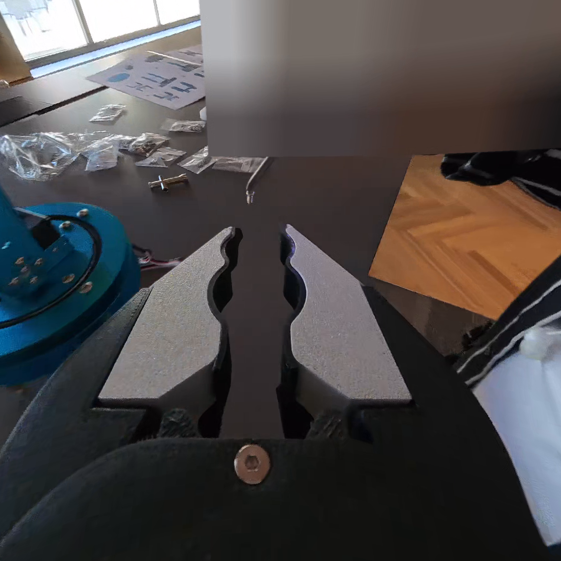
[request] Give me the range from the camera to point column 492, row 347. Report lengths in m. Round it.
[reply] 0.20 m
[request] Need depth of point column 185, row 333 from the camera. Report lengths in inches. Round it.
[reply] 3 in
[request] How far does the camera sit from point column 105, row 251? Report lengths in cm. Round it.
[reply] 18 cm
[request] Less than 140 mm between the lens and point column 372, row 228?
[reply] Nope
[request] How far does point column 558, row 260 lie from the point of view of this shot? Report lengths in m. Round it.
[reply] 0.20 m
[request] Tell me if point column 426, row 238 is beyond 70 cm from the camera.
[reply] Yep
